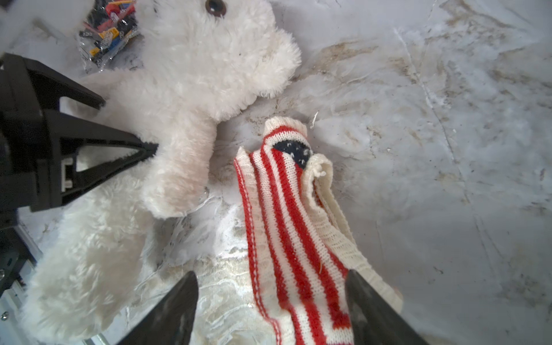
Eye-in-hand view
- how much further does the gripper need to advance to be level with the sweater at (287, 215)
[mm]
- 54 millimeters
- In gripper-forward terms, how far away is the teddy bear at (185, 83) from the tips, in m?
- 0.125 meters
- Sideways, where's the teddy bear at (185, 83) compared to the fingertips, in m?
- 0.074 meters to the left
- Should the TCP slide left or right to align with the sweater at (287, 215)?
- right
